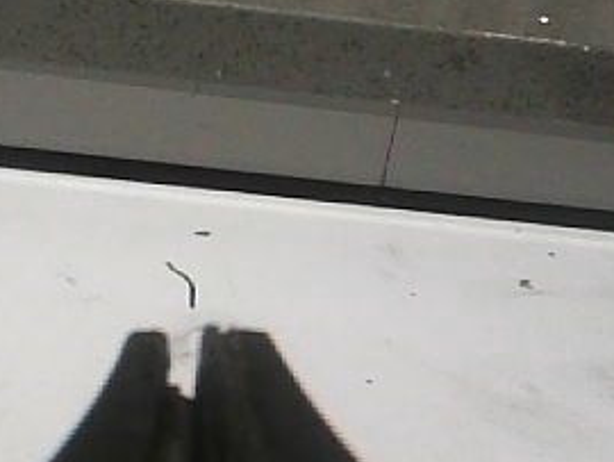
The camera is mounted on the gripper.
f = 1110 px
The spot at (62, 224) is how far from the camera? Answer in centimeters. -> Approximately 49.5 cm
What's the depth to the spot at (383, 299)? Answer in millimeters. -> Approximately 485 mm
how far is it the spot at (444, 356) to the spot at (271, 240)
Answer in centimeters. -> Approximately 10.2 cm
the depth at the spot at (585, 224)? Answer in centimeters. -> Approximately 57.6 cm
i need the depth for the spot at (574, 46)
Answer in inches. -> Approximately 20.5 in
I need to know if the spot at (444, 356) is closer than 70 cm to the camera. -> Yes
